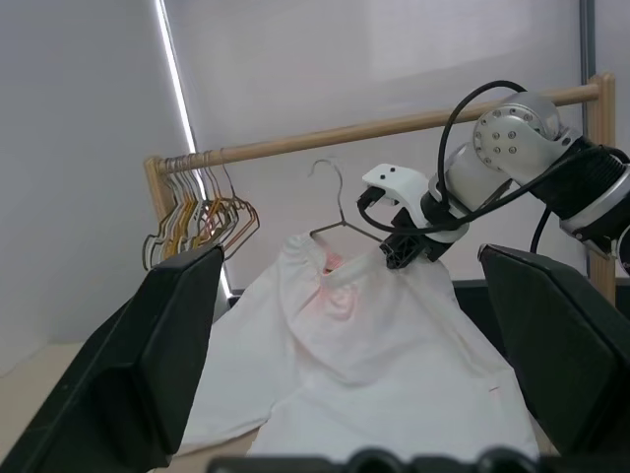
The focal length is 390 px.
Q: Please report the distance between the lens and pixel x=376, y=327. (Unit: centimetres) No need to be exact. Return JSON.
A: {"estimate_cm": 49}
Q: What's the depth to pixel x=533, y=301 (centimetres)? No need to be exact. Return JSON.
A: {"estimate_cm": 8}
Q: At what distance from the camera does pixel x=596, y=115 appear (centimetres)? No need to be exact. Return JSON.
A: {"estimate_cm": 59}
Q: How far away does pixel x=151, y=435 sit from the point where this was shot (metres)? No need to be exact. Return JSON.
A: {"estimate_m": 0.07}
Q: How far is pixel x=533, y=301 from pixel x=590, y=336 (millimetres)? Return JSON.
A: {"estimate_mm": 17}
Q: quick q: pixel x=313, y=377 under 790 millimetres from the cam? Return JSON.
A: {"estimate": true}
